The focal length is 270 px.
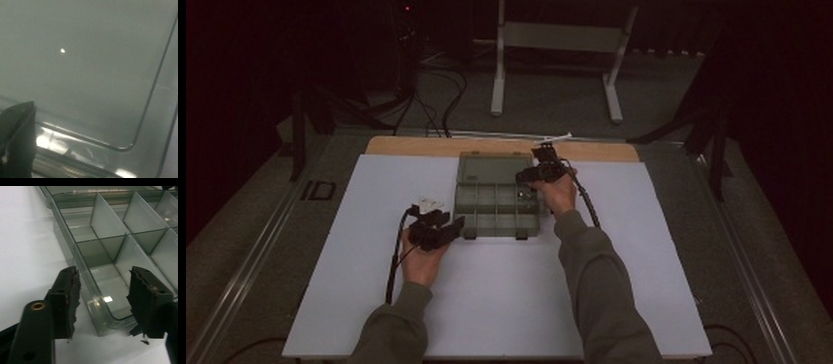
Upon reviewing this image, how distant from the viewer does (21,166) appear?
0.08m

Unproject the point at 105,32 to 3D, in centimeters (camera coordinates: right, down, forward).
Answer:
(0.9, -3.2, 15.5)

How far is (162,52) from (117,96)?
0.109 ft

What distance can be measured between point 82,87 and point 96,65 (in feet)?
0.05

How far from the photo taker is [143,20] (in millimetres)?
151

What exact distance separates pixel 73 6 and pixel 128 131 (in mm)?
86

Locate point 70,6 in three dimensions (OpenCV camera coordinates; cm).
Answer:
(-1.2, -5.1, 16.8)

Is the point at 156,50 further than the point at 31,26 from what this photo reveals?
No

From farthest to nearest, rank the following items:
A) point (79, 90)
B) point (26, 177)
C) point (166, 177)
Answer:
point (79, 90) > point (166, 177) > point (26, 177)

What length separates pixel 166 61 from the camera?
0.14m

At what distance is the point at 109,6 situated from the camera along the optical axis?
0.16m

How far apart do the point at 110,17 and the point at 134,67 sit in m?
0.04

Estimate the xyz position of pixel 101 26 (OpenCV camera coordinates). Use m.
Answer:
(0.007, -0.036, 0.157)

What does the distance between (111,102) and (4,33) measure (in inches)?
3.39

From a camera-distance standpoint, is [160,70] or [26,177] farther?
[160,70]

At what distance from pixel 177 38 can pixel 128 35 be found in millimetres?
26

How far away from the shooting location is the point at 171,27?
145mm

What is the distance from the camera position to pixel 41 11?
172mm

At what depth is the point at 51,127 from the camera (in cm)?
13.7

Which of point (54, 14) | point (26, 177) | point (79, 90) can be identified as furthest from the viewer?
point (54, 14)

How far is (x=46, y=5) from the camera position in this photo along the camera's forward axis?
0.566ft

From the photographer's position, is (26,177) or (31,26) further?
(31,26)

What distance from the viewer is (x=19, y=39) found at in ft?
0.55
